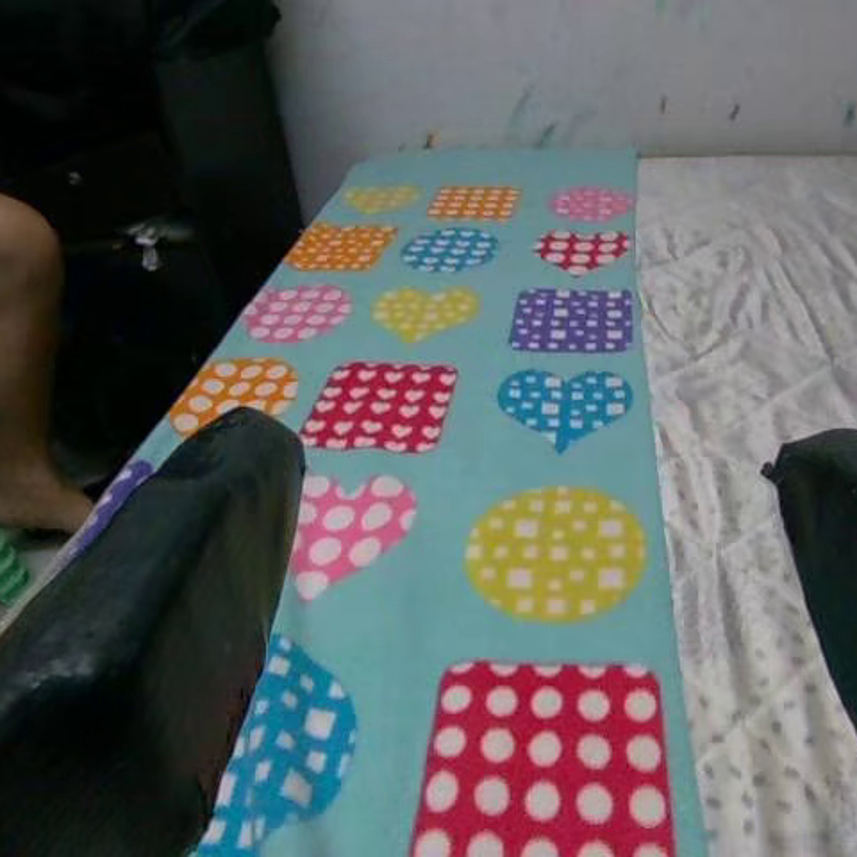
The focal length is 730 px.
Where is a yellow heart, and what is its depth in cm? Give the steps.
Pixel: (415, 313)
Opposite edges: (374, 315), (474, 315)
Size in the image = 474 - 374 = 100 px
Physical size ≈ 11.9 cm
Depth = focal length × physical size / size in the image = 730 × 11.9 / 100 = 86.9 cm
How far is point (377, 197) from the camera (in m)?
1.148
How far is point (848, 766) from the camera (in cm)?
40.7
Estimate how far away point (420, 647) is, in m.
0.488
